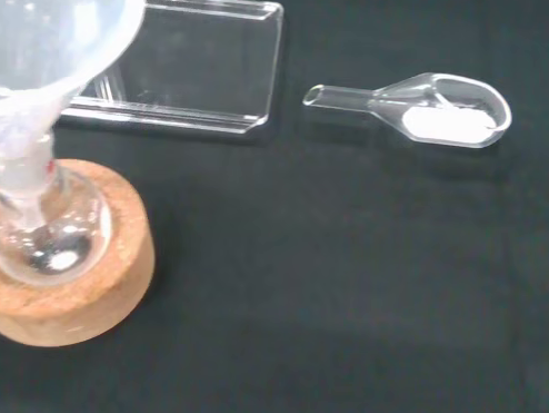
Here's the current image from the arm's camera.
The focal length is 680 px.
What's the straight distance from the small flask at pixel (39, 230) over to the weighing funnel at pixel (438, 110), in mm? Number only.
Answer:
215
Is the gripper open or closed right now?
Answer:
Can't tell, no gripper is visible.
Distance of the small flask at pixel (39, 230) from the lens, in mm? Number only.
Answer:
263
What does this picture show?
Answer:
It shows a dark surface with a funnel in a round flask on a cork ring at the left, a clear rectangular tray behind it, and a clear glass scoop-like vessel with a tubular neck at the upper right.
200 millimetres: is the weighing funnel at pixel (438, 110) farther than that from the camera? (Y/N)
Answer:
Y
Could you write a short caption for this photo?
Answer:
Clear lab glassware and a flask on a cork ring rest on a dark surface.
